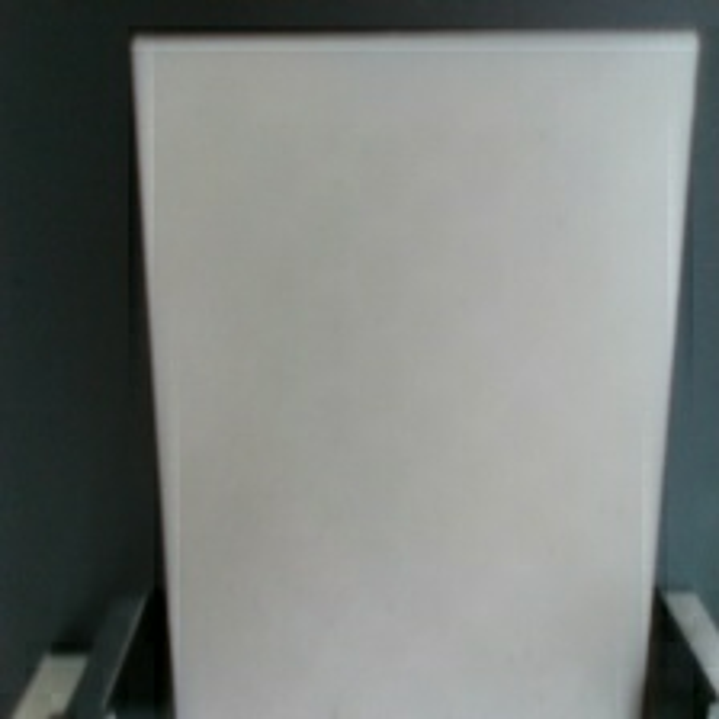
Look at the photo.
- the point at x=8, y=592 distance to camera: 6 in.
